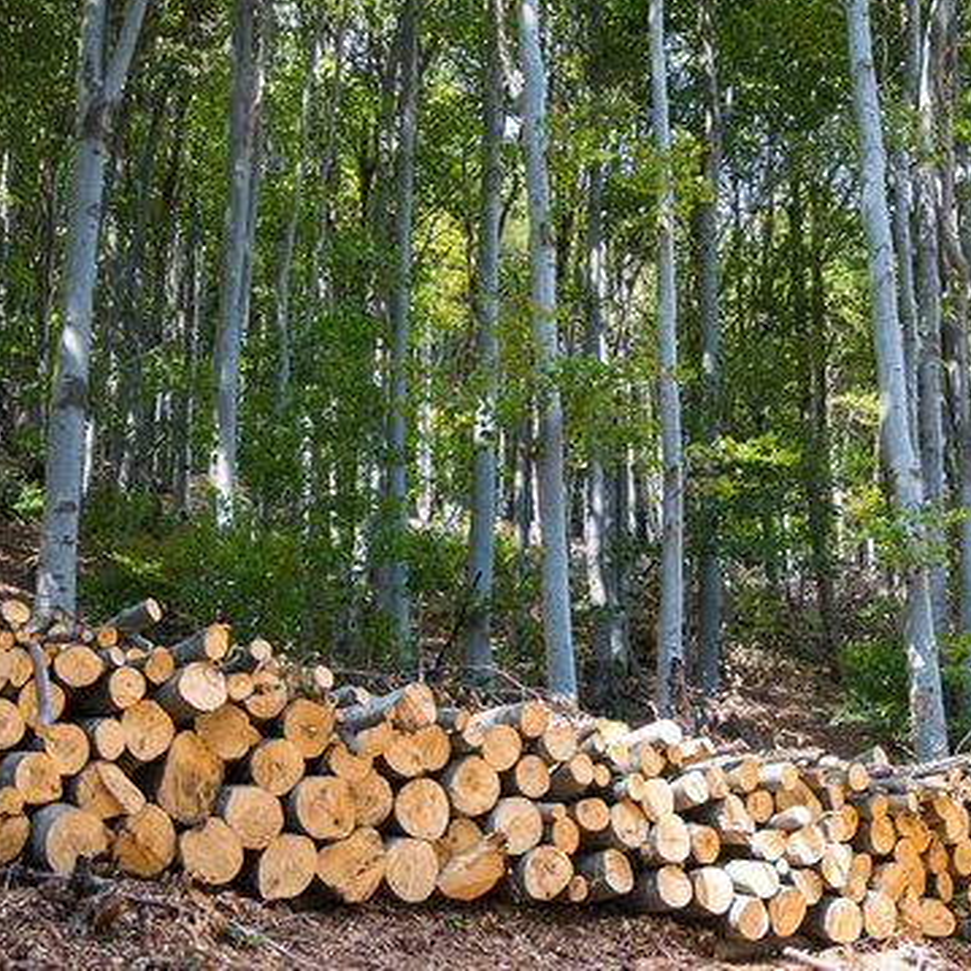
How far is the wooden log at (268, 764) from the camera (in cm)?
514.8
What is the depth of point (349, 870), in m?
5.250
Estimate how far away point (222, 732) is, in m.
5.090
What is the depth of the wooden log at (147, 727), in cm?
485.2
